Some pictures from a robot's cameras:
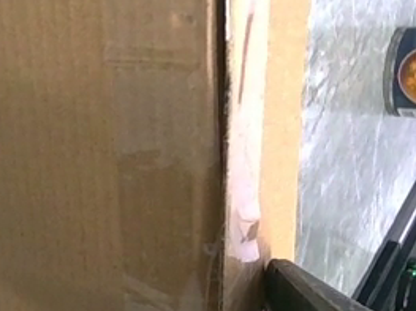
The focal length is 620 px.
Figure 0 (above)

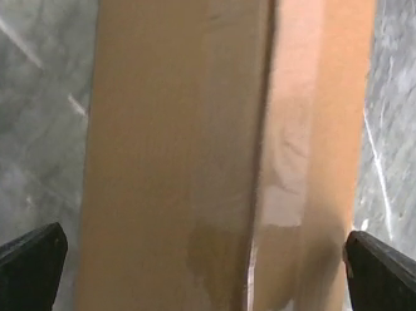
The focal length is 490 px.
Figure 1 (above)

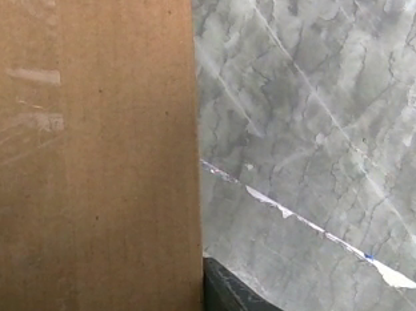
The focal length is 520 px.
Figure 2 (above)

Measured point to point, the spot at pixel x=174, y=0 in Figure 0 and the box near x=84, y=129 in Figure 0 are 3 cm apart.
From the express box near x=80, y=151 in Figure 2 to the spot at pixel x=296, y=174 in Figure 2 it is 13 cm.
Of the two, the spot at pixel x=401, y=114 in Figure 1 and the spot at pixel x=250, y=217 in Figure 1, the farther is the spot at pixel x=401, y=114 in Figure 1.
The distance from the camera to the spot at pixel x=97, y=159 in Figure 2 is 12 cm.
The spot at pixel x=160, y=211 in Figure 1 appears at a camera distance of 16 cm.
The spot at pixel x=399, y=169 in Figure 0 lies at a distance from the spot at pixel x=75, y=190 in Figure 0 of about 50 cm.
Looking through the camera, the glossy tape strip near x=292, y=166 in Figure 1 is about 13 cm away.
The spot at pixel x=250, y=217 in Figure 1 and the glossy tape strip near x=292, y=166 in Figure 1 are 2 cm apart.
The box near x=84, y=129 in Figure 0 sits 13 cm from the camera.
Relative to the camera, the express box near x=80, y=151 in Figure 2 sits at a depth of 12 cm.
